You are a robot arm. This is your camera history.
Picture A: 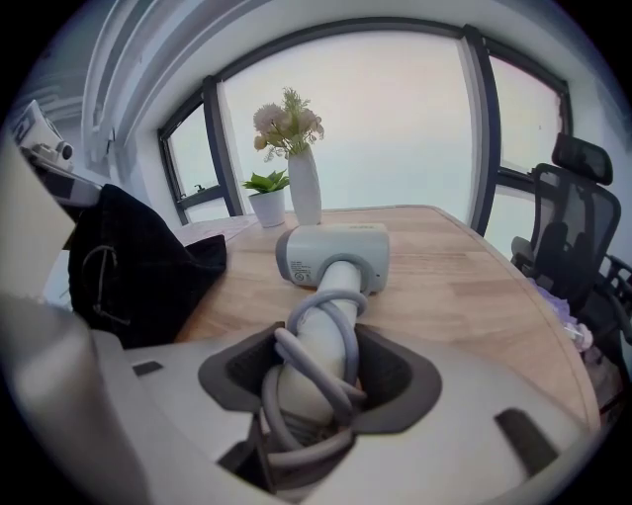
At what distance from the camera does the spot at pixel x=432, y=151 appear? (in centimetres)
From where the picture was taken, the spot at pixel x=432, y=151 is about 58.8 cm away.
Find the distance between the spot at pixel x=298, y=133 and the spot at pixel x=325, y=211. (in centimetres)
Taking depth into account, the spot at pixel x=298, y=133 and the spot at pixel x=325, y=211 are 27.3 cm apart.
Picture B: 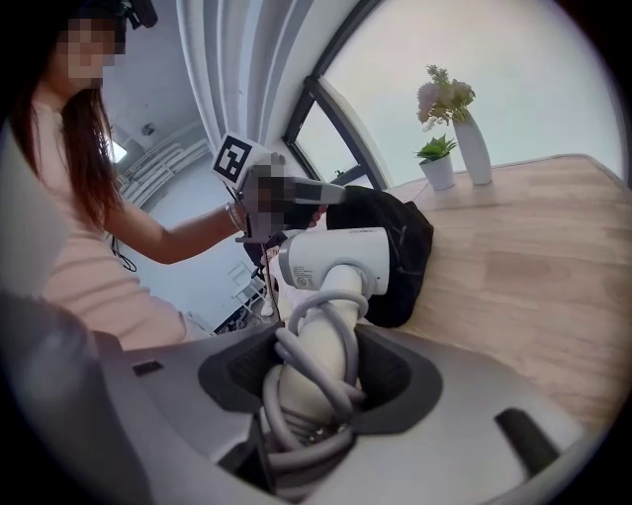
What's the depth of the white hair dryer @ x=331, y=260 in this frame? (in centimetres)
The camera's distance to the white hair dryer @ x=331, y=260 comes out to 12.3 cm.
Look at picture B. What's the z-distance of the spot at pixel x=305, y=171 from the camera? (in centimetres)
The spot at pixel x=305, y=171 appears at a camera distance of 185.3 cm.
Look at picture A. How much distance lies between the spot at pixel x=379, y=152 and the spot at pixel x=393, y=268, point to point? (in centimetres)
The Euclidean distance from the spot at pixel x=379, y=152 to the spot at pixel x=393, y=268 measures 80.2 cm.
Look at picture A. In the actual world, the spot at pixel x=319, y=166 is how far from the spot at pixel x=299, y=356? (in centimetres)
From the spot at pixel x=319, y=166 to the spot at pixel x=299, y=356 it is 96.4 cm.
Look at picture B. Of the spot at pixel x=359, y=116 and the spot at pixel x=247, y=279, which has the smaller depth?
Of the spot at pixel x=359, y=116 and the spot at pixel x=247, y=279, the one in front from the camera's view is the spot at pixel x=359, y=116.
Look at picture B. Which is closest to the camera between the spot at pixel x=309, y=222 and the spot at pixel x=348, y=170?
Comparing the spot at pixel x=309, y=222 with the spot at pixel x=348, y=170, the nearer to the camera is the spot at pixel x=309, y=222.
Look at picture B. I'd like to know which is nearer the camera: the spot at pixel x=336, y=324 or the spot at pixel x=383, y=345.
Of the spot at pixel x=336, y=324 and the spot at pixel x=383, y=345, the lower depth value goes to the spot at pixel x=383, y=345.
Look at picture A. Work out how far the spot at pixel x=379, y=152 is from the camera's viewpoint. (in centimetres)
From where the picture was taken, the spot at pixel x=379, y=152 is about 69.4 cm away.
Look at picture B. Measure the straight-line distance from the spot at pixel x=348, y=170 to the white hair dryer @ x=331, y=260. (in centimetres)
The 3D distance between the spot at pixel x=348, y=170 and the white hair dryer @ x=331, y=260 comes to 151.1 cm.
